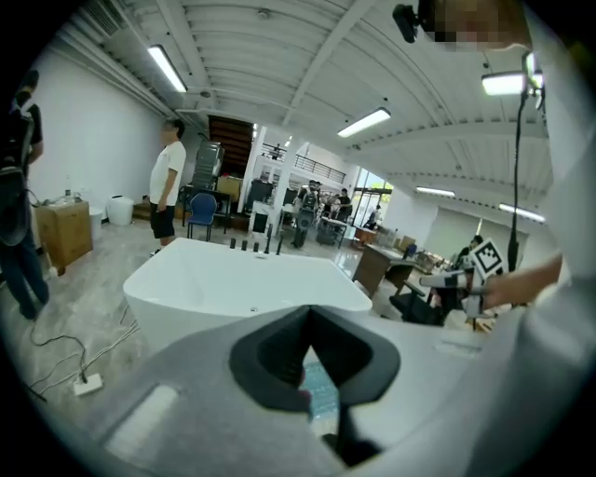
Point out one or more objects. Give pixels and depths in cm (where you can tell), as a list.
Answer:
- tub (233,285): 113.8 cm
- mat (320,392)

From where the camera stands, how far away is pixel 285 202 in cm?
364.7

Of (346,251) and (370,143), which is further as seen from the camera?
(346,251)

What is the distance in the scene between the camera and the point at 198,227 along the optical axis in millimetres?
2654

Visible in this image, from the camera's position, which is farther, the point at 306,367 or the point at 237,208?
the point at 237,208

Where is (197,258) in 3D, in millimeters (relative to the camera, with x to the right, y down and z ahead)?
(-876, 175, 987)

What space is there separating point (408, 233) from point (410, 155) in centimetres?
362.3

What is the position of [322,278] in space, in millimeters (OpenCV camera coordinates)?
(182, 408, 1365)

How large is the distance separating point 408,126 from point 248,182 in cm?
367.7

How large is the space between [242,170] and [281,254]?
418.7cm

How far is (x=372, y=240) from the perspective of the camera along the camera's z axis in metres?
4.542

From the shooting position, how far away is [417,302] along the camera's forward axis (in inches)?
47.50

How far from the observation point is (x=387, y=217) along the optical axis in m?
5.689

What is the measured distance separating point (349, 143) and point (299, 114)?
147.9cm

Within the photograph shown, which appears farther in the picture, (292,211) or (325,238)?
(325,238)

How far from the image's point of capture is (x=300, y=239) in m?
3.172

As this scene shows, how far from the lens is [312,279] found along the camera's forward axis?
1.384 metres

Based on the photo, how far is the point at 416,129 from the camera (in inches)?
63.93
